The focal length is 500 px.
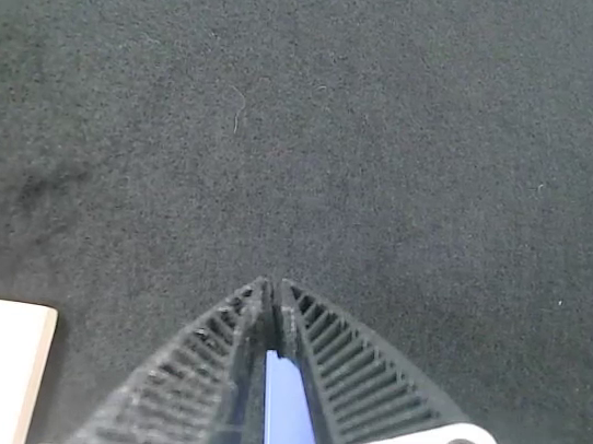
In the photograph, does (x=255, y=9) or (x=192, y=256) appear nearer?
(x=192, y=256)

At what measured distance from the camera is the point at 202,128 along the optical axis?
0.196m

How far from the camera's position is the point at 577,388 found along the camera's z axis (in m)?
0.175

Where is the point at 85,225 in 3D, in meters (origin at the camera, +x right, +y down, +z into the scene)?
(-0.075, 0.001, 0.180)

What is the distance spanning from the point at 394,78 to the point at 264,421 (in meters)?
0.146

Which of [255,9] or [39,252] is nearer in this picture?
[39,252]

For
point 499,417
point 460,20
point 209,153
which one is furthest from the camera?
point 460,20

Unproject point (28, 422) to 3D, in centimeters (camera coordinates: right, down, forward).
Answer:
(-8.3, 6.2, 15.6)

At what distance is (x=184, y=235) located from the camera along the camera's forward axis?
18.1 centimetres

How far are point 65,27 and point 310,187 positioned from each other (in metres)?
0.119

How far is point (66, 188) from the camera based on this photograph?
18.3cm

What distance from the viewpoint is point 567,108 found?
214 mm

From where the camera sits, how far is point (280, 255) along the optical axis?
182 mm

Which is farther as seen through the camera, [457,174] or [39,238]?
[457,174]

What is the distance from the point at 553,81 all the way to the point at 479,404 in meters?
0.143

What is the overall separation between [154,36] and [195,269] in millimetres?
101

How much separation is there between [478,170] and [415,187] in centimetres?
2.8

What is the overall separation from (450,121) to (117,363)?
157 mm

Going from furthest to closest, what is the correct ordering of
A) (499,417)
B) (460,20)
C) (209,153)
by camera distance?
(460,20)
(209,153)
(499,417)

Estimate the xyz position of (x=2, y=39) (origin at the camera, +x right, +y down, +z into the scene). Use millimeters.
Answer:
(-116, -72, 202)

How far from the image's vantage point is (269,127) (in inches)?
7.82

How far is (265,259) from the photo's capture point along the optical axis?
181mm

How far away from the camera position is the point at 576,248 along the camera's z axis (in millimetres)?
193
